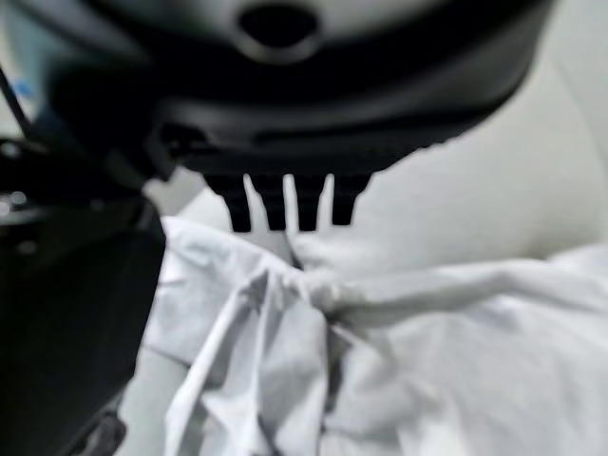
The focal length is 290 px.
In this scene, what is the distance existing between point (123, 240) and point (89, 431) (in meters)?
0.066

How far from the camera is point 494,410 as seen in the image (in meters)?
0.137

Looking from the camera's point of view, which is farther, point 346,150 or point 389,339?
point 389,339

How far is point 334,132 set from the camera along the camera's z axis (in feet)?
0.205

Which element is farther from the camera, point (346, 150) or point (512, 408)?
point (512, 408)

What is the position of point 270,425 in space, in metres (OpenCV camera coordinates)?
(-0.015, 0.086, 0.131)

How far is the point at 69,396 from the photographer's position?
0.242 ft

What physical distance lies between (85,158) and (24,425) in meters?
0.065

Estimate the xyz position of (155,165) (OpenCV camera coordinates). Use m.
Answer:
(-0.036, -0.017, 0.070)

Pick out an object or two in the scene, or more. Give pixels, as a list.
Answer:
- garment [427, 361]

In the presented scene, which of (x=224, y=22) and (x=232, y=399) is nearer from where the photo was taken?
(x=224, y=22)

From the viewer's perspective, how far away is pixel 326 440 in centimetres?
14.0

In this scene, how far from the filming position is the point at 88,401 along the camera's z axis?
0.077 metres

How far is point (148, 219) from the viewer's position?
0.072 meters

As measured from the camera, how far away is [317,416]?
0.133 m

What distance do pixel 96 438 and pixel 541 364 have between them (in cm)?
18.9

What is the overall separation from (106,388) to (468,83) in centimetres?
10.8

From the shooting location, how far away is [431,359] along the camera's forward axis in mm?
161
